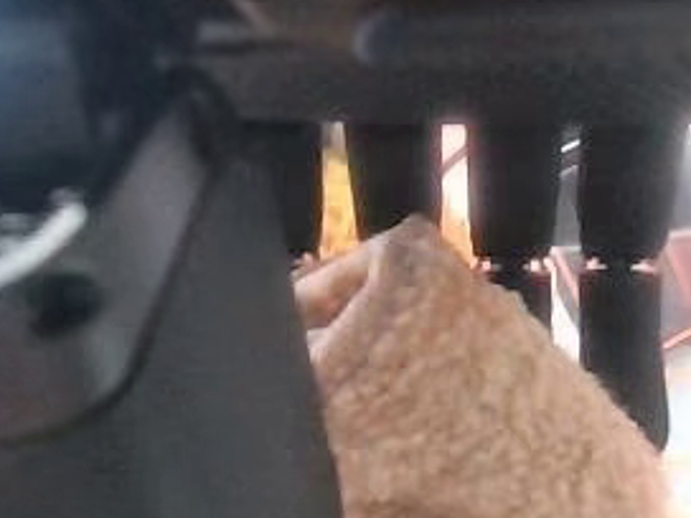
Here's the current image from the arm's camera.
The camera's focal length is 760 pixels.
What's the distance to pixel [628, 275] from the camera position?
A. 0.26 meters B. 0.13 meters
Answer: B
Depth reading at pixel [339, 354]?
A. 0.21 meters B. 0.08 meters C. 0.13 meters
Answer: B
How far does pixel [600, 199] lie from the point of view of this shot?
A. 0.12 meters B. 0.08 meters
Answer: A
Based on this photo, what's the distance between pixel [400, 331] and pixel [600, 199]?
A. 0.13 meters B. 0.01 meters C. 0.06 meters D. 0.03 meters
Answer: C
